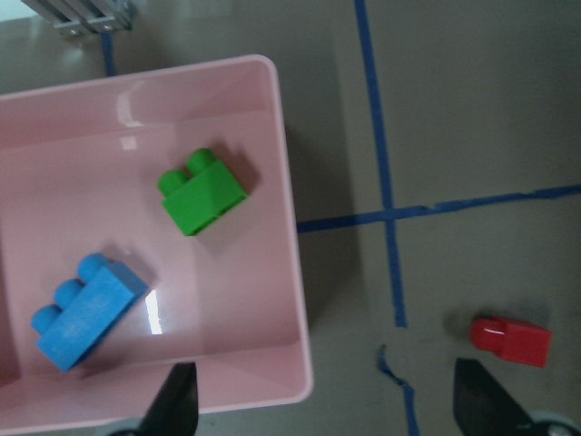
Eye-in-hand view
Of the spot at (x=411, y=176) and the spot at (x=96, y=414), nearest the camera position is the spot at (x=96, y=414).
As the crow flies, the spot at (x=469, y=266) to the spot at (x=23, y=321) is 16.5 in.
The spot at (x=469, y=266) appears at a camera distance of 15.0 in.
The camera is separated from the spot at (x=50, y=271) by 15.6 in.
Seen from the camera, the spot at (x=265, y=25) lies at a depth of 15.3 in.
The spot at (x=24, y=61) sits 15.7 in from the camera.
